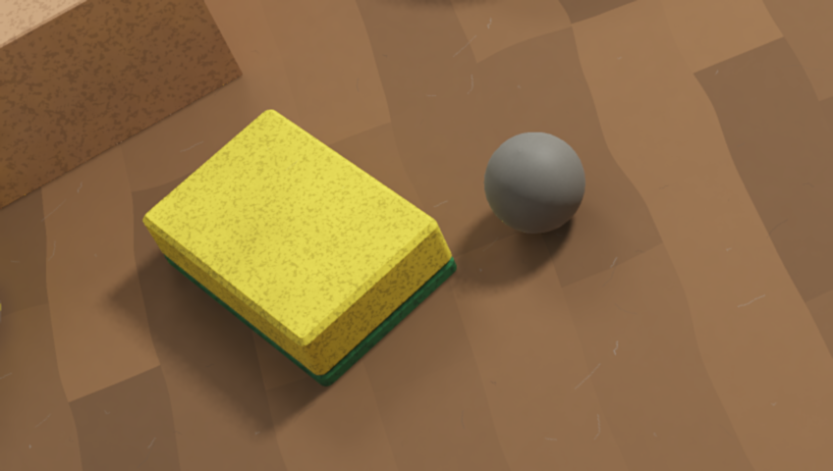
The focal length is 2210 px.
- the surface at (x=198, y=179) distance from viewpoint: 82.4 centimeters
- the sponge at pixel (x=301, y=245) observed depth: 78.6 centimeters
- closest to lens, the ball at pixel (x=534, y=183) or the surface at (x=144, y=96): The ball at pixel (x=534, y=183)
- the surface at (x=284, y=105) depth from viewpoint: 87.6 centimeters
